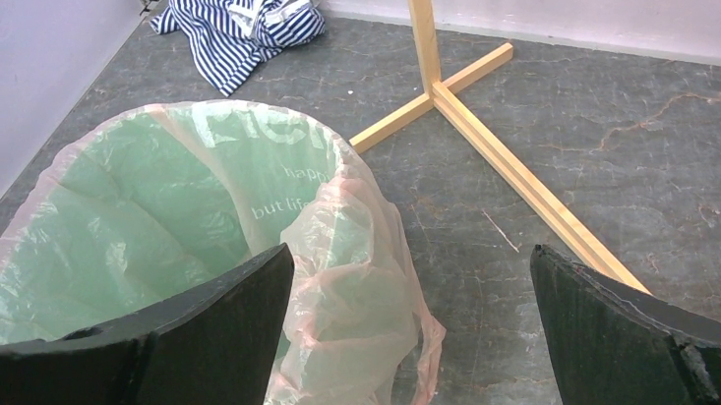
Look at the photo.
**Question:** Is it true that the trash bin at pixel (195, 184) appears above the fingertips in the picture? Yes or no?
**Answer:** Yes

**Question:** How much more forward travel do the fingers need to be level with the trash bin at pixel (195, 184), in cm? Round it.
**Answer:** 15 cm

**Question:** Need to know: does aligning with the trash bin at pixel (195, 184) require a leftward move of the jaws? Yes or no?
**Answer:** Yes

